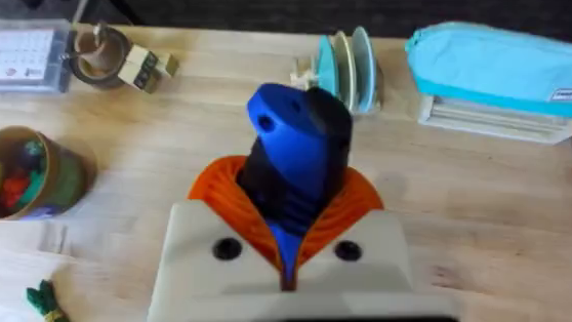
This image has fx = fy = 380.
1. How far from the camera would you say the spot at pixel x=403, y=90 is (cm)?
around 57.4 centimetres
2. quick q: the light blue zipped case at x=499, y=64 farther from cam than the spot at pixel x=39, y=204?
no
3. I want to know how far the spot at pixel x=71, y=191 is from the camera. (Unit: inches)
around 22.9 inches
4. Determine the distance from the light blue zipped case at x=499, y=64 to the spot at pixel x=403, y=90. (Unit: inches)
around 6.1 inches
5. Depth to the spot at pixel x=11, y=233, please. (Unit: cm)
around 61.7 centimetres
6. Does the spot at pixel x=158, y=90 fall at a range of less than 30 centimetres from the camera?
no
